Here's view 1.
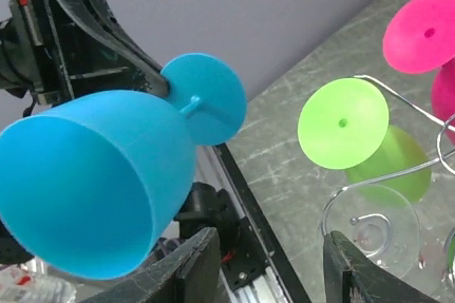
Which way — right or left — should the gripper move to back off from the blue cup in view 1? Right
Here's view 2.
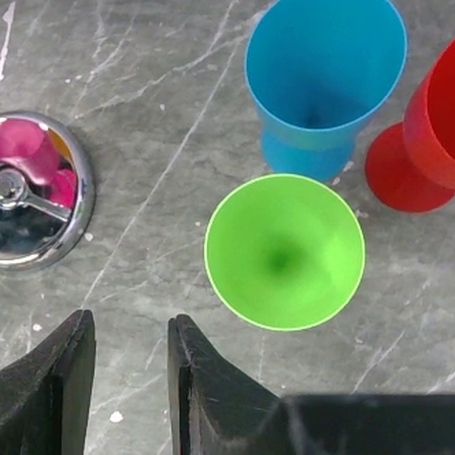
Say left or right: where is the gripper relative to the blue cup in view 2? Left
